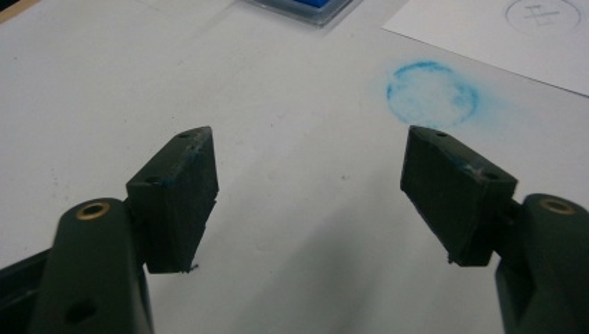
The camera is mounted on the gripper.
* **range to pixel (424, 234):** 124 millimeters.
* **camera-nearest of pixel (360, 106) and pixel (470, 288):** Pixel (470, 288).
* **3D distance between pixel (335, 73) and pixel (82, 17):** 257 millimeters.
* **pixel (366, 86) depth estimate:** 172 millimeters.
* **pixel (470, 288) to pixel (360, 106) dist:** 99 millimeters.
* **Euclidean pixel (366, 86)–pixel (424, 234):** 89 millimeters.
* **pixel (314, 276) z distance from camera:** 122 millimeters.
